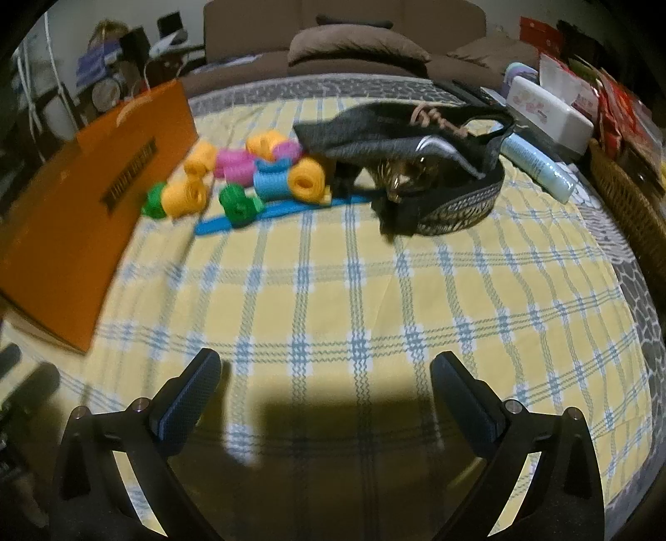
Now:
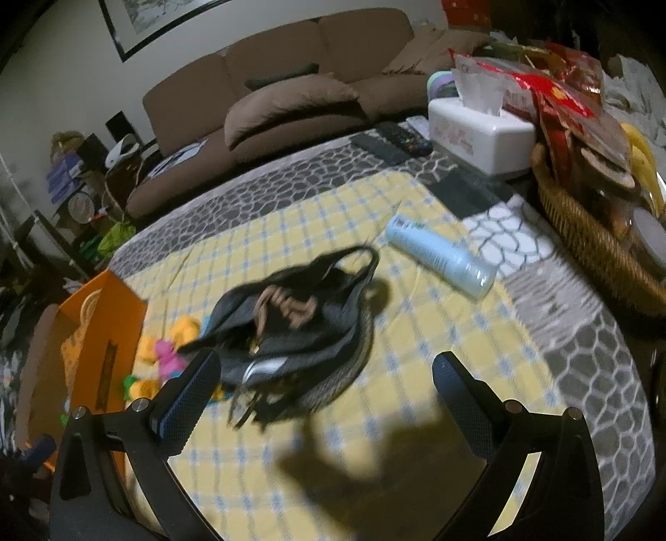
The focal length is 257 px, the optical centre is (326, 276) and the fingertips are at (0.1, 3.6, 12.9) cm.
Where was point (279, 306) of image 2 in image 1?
[436, 119]
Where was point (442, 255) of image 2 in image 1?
[539, 159]
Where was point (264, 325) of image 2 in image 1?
[427, 124]
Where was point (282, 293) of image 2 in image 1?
[438, 113]
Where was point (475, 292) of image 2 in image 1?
[561, 195]
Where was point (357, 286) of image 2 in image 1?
[496, 138]
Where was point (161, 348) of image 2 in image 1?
[226, 157]
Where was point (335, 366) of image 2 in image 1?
[480, 186]
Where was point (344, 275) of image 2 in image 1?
[472, 136]
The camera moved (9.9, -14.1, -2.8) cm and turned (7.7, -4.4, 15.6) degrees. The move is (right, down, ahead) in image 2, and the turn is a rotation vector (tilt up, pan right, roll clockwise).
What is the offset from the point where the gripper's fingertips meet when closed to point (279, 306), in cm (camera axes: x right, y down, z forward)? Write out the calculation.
In image 1: (436, 119)
Lens distortion: too large to triangulate
Depth by eye ≈ 19.4 cm
Right of the camera = (x - centre x) * depth / focal length = (279 - 326) * 19.4 / 257 = -3.5 cm
Down from the camera = (y - centre y) * depth / focal length = (306 - 276) * 19.4 / 257 = 2.3 cm
Offset = (right, down, depth) - fingertips = (-3.5, 2.3, 19.4) - (0.1, 3.6, 12.9) = (-3.6, -1.3, 6.5) cm
Between the fingers? no
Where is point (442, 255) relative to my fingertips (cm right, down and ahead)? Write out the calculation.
In image 1: (539, 159)
Lens distortion: too large to triangulate
Depth by eye ≈ 21.2 cm
Right of the camera ≈ 10.3 cm
Down from the camera ≈ -1.9 cm
Offset = (right, down, depth) - fingertips = (10.3, -1.9, 21.2) - (0.1, 3.6, 12.9) = (10.2, -5.5, 8.3) cm
Between the fingers? no
